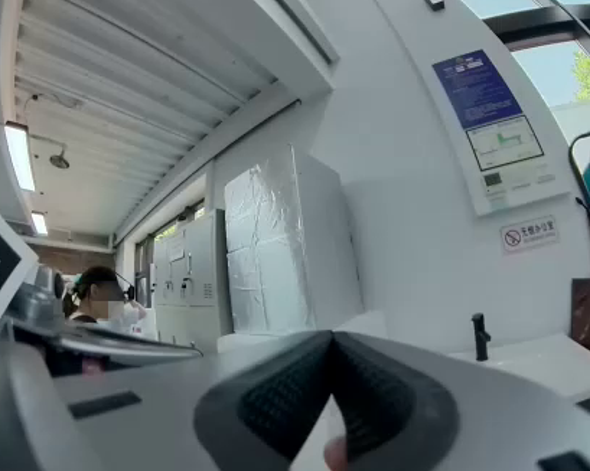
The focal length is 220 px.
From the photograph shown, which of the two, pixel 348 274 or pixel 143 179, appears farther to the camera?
pixel 143 179

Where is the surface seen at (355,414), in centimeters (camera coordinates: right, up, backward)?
(2.4, -8.0, -7.9)

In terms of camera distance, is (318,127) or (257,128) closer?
(318,127)

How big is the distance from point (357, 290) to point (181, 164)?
243.6cm

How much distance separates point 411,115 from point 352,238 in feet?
2.396

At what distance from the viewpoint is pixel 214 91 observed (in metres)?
1.588

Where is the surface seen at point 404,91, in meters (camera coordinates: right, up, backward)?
(0.596, 0.818, -0.980)

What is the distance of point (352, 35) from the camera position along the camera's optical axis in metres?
1.287

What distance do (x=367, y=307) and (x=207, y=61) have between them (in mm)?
1917

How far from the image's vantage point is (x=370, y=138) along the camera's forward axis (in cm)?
108.8

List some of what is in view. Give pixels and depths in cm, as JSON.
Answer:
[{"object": "faucet", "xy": [481, 334], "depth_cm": 57.5}]

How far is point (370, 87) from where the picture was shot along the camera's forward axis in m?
1.130

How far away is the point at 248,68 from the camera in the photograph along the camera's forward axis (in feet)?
4.616

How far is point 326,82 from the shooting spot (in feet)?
4.133

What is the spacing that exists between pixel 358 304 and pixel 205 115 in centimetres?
203.8

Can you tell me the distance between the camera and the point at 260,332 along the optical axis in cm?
79.2

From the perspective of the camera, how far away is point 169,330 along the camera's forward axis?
50.37 inches

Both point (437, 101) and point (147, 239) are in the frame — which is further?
point (147, 239)
